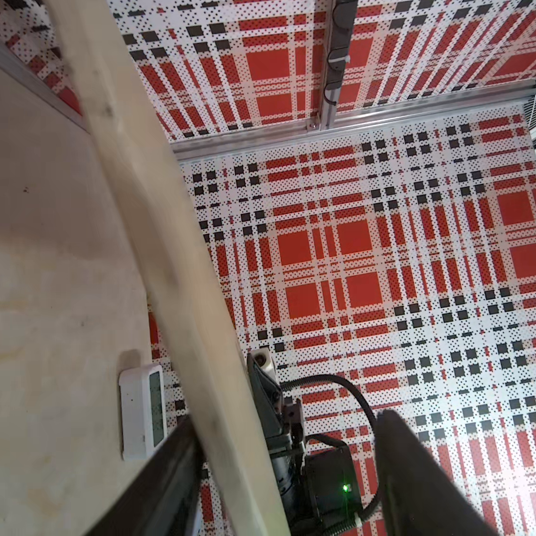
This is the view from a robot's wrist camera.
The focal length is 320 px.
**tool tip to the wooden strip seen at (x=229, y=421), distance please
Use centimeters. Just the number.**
2.2

